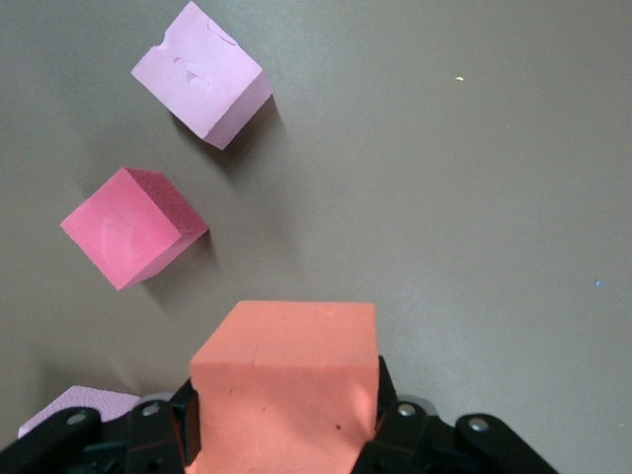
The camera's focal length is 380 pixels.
Need the closer of the point at (x=34, y=41) and the orange block seen at (x=287, y=386) to the camera.
orange block seen at (x=287, y=386)

Is the point at (x=43, y=233) farther from the camera than the point at (x=25, y=445)? Yes or no?
yes

What's the depth to the point at (x=85, y=142)? [centimetres] Leave out the unit.
30.3

How much distance separates the camera from the point at (x=139, y=44)? [centimetres] Leave out the unit.
29.6

I need the actual distance from the orange block seen at (x=287, y=386) to the point at (x=25, y=445), not the on-screen one. [centimetres] Leave out the unit.
6.8

Looking at this photo, what's the depth of the point at (x=576, y=49)? [centimetres] Leave out the unit.
29.5

Range to the point at (x=42, y=276)? [centimetres] Leave out the unit.
31.5

